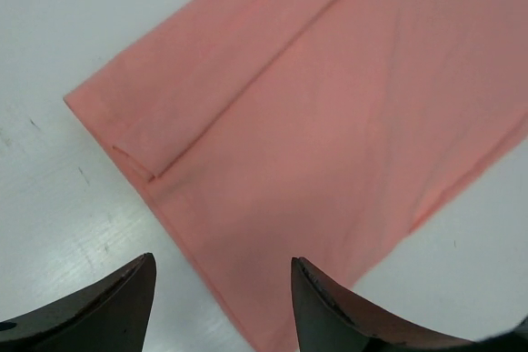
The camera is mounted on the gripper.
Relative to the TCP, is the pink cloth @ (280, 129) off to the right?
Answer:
Yes
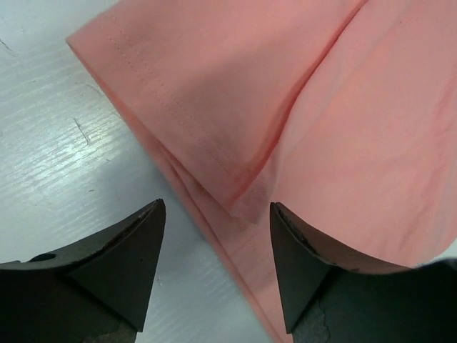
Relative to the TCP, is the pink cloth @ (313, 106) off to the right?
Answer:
Yes
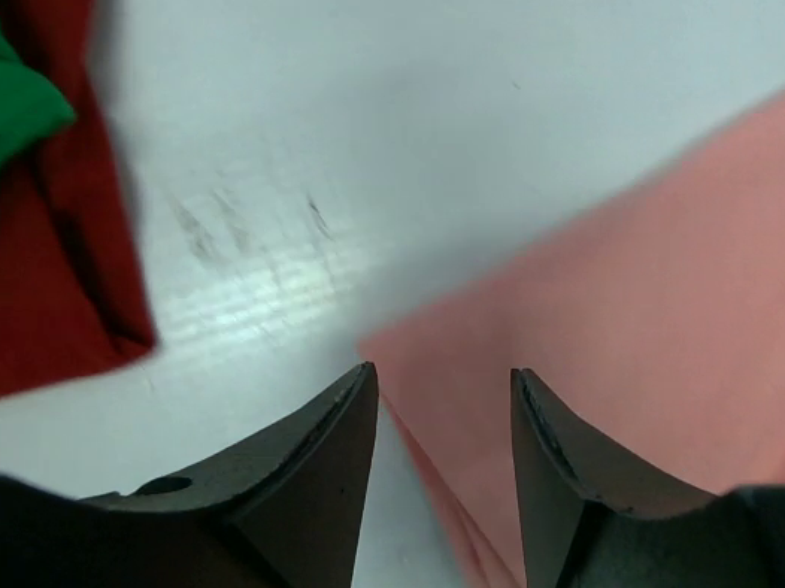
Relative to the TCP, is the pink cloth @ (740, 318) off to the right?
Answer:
Yes
